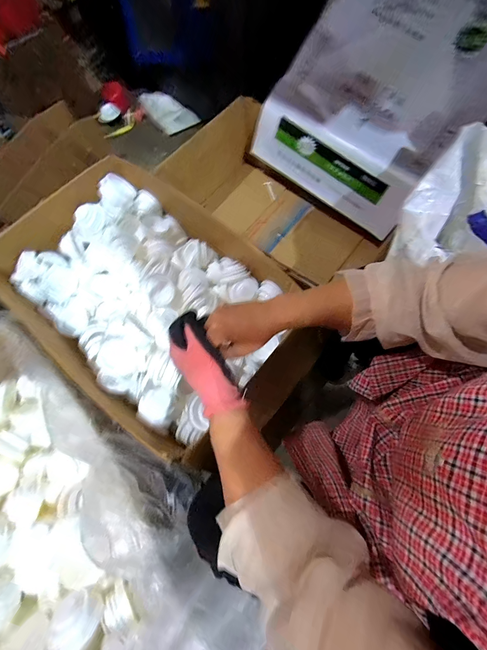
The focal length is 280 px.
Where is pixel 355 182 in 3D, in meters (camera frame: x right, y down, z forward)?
(0.359, -0.456, 0.887)

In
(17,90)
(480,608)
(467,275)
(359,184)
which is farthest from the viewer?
(17,90)

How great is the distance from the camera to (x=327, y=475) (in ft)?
1.394

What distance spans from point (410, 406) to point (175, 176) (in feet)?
3.864

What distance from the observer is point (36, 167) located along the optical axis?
3.571 ft

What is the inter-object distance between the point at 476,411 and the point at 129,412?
1.860 feet

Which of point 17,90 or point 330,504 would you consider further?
point 17,90

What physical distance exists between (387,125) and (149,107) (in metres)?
1.017

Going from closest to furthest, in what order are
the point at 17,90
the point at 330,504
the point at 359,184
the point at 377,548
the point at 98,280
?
the point at 377,548, the point at 330,504, the point at 98,280, the point at 359,184, the point at 17,90

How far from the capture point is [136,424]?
1.800 ft

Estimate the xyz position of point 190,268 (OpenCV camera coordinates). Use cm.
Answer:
(-14.5, -15.4, 75.5)

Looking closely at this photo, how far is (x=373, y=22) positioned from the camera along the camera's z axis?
3.022 ft

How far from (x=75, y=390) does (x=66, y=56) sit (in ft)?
5.241

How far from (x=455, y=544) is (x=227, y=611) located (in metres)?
0.376

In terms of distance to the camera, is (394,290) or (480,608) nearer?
(480,608)

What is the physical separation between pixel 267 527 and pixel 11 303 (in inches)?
27.31

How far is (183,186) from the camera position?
118.1 cm

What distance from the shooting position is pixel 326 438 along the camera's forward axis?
0.530 metres

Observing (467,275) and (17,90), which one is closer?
(467,275)

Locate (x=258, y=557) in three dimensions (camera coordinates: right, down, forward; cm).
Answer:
(1.5, 22.3, 26.4)

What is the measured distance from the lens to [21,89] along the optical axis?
1033mm

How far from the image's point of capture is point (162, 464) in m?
0.477

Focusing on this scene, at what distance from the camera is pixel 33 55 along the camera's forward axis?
0.968 metres
